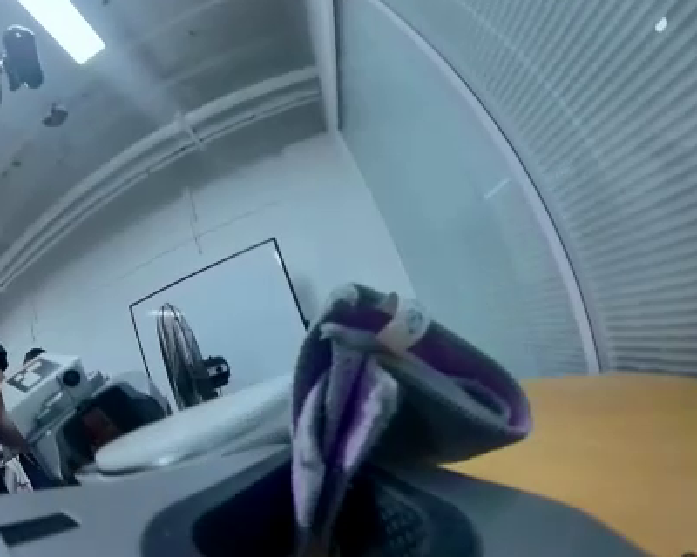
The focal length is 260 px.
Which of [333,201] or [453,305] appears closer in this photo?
[453,305]

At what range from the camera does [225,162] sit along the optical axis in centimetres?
204.9

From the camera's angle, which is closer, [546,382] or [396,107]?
[546,382]

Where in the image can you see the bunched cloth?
(373, 390)

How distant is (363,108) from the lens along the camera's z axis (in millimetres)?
1276

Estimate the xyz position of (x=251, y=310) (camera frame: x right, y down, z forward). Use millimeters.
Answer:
(-590, 191, 1529)

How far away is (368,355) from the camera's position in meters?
0.090

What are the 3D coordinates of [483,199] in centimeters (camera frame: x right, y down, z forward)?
(39.0, -23.4, 72.6)

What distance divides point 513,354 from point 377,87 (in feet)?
3.859

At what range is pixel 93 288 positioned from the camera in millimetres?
1852

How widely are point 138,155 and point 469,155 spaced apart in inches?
84.42

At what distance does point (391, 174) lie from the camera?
4.267 ft

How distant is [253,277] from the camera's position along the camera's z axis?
1.564 metres

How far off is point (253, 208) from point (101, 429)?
6.495 feet

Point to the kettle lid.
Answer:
[197, 432]

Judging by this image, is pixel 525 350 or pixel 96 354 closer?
pixel 525 350

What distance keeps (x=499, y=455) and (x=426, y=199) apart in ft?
3.100

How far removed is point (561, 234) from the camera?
1.653 feet

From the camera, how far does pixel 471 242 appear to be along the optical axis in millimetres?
865
